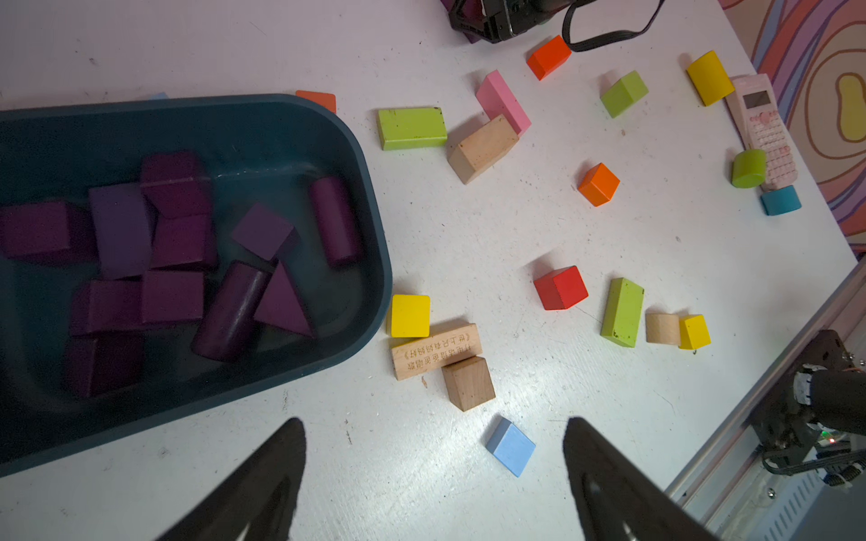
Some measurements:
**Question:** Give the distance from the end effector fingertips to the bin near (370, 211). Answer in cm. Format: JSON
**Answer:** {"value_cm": 13.8}

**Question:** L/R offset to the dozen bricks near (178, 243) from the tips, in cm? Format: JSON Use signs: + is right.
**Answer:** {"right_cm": -17.0}

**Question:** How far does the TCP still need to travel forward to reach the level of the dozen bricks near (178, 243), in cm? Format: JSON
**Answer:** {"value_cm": 12.3}

